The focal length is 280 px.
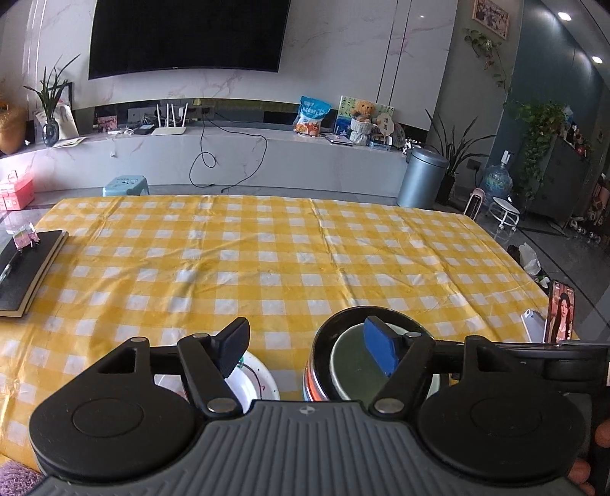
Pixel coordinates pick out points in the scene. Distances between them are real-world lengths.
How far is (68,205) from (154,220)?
260mm

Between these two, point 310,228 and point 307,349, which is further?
point 310,228

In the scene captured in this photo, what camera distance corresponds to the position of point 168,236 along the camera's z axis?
1.466ft

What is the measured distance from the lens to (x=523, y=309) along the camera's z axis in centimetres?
43.7

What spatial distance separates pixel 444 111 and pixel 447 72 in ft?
1.029

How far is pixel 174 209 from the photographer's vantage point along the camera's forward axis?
1.714 feet

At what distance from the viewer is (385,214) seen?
651mm

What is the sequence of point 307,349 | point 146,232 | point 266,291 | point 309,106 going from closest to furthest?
point 307,349 → point 266,291 → point 146,232 → point 309,106

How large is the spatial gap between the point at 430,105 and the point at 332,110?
2.435 ft

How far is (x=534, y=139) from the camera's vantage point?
5.951 ft

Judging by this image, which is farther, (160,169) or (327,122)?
(327,122)

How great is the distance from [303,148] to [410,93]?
90.5cm

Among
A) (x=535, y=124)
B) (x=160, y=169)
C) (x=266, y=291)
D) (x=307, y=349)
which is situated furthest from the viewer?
(x=535, y=124)

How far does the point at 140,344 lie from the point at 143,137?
1600mm

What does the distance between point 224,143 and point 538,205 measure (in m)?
2.852

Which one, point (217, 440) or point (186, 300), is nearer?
point (217, 440)

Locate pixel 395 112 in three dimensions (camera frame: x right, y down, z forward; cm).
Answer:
(61.5, -97.5, 170.8)

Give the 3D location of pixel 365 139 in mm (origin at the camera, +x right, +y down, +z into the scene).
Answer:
(373, -722, 1659)

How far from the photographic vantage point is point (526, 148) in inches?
76.08

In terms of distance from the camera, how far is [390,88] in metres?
1.602

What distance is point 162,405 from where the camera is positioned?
0.055 meters

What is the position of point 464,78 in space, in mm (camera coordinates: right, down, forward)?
(1199, -1329, 1595)

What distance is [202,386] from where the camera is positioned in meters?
0.067
